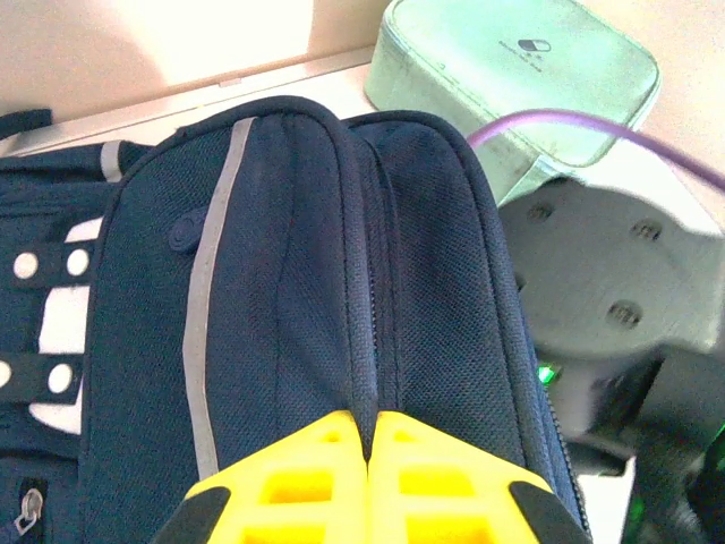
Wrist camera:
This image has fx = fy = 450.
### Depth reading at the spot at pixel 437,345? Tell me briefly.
The spot at pixel 437,345 appears at a camera distance of 0.103 metres.

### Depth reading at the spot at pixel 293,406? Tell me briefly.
The spot at pixel 293,406 appears at a camera distance of 0.110 metres.

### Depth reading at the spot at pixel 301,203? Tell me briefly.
The spot at pixel 301,203 appears at a camera distance of 0.123 metres.

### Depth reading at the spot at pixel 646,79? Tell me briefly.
The spot at pixel 646,79 appears at a camera distance of 0.464 metres.

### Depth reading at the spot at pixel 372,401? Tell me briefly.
The spot at pixel 372,401 appears at a camera distance of 0.086 metres.

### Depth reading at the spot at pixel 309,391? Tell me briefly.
The spot at pixel 309,391 appears at a camera distance of 0.108 metres.

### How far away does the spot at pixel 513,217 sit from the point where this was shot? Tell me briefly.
Measured from the camera, the spot at pixel 513,217 is 0.133 metres away.

